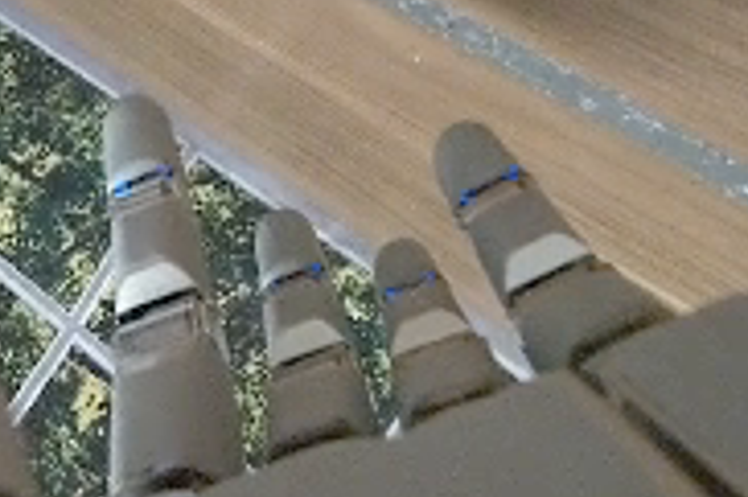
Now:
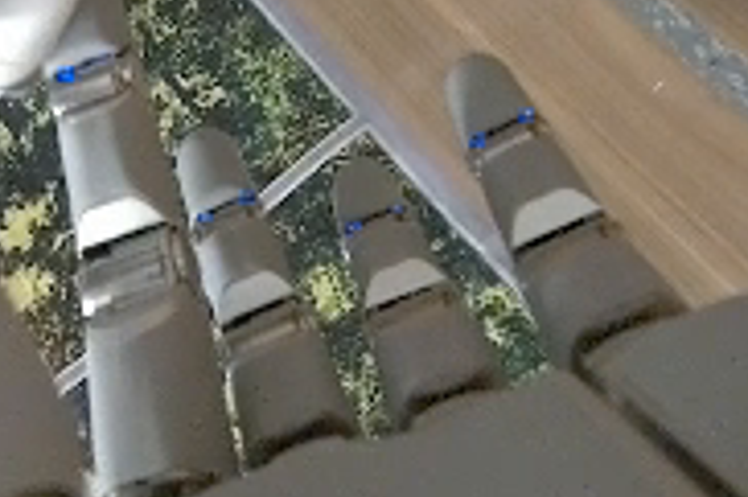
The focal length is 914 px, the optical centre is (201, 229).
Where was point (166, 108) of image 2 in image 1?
[6, 186]
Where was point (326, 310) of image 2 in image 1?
hidden
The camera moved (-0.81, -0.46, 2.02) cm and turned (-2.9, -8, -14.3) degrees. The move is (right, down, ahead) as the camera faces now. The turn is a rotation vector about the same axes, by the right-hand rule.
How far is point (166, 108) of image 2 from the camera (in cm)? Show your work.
Same point in image 1: (6, 186)
Lens distortion: small, but non-square pixels can throw off triangulation
Depth by eye ≈ 60.5 cm
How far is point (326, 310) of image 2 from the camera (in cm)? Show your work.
Same point in image 1: hidden, so can't triangulate
Depth by eye ≈ 52.6 cm
